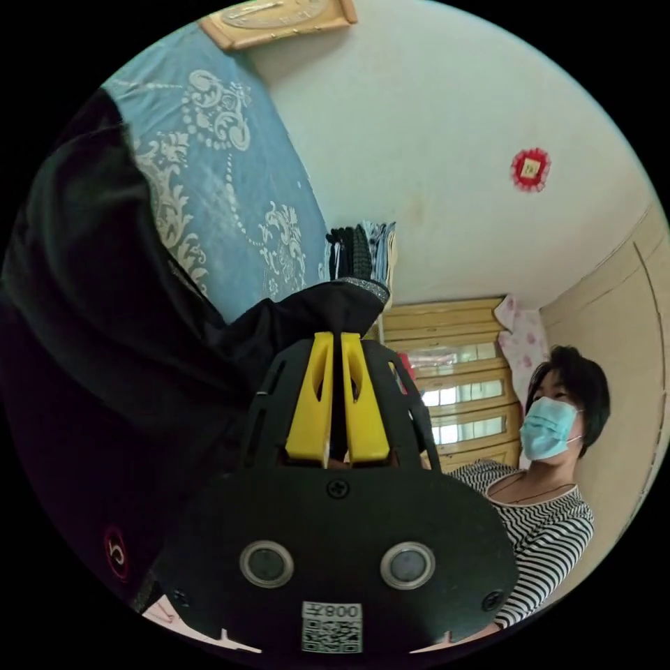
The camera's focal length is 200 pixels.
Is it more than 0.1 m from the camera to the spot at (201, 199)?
yes

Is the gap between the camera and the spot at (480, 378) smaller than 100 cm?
no

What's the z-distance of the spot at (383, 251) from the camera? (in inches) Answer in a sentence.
The spot at (383, 251) sits 34.8 in from the camera.

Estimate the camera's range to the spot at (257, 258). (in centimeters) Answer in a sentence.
The spot at (257, 258) is at a depth of 39.3 cm.

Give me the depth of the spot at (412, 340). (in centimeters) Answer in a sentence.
The range from the camera to the spot at (412, 340) is 201.1 cm.

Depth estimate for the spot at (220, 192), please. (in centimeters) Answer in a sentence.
The spot at (220, 192) appears at a camera distance of 25.5 cm.

